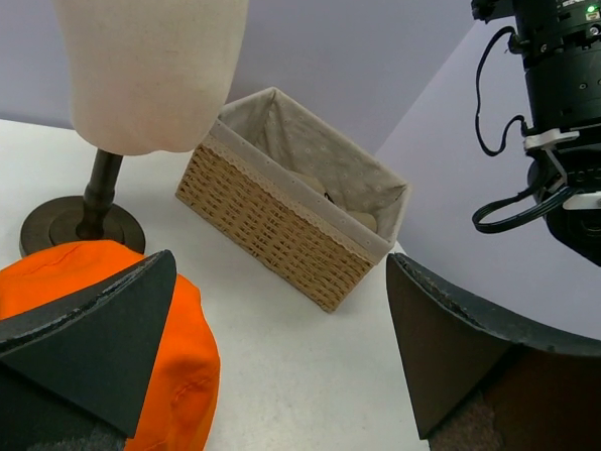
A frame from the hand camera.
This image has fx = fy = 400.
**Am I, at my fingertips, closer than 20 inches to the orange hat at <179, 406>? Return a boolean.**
True

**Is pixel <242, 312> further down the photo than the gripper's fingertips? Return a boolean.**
True

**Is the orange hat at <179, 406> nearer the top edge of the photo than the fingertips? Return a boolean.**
False

